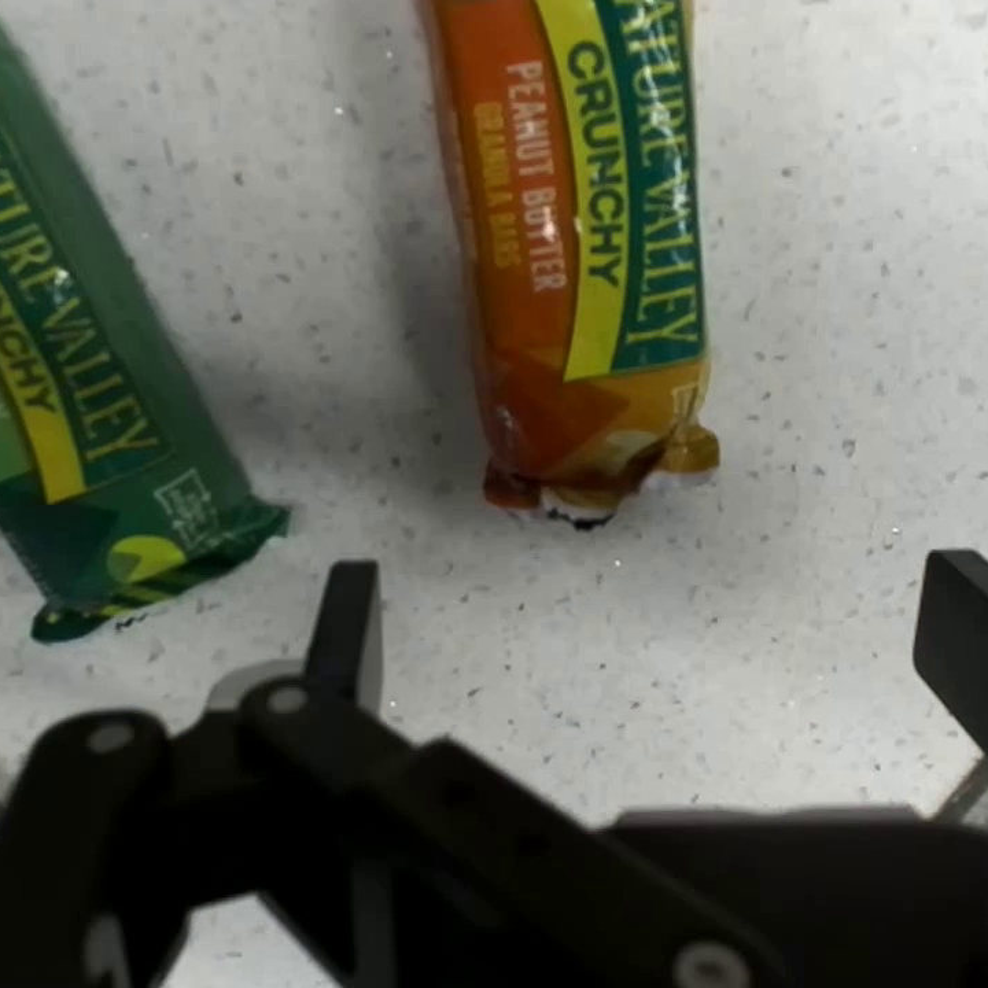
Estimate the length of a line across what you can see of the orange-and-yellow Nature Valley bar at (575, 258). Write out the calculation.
True size ≈ 3.8 cm
Edge pixels: (466, 266), (701, 251)
Size in pixels = √((701 - 466)² + (266 - 251)²) = 235 px
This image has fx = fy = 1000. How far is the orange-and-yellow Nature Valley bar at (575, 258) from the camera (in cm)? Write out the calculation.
Depth = focal length · true size / size in pixels = 1000 · 3.8 / 235 = 16.2 cm
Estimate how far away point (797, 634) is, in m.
0.224
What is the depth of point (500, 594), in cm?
21.6
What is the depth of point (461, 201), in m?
0.161
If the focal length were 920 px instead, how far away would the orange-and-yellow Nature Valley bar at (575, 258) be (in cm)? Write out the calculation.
Depth = focal length · true size / size in pixels = 920 · 3.8 / 235 = 14.9 cm
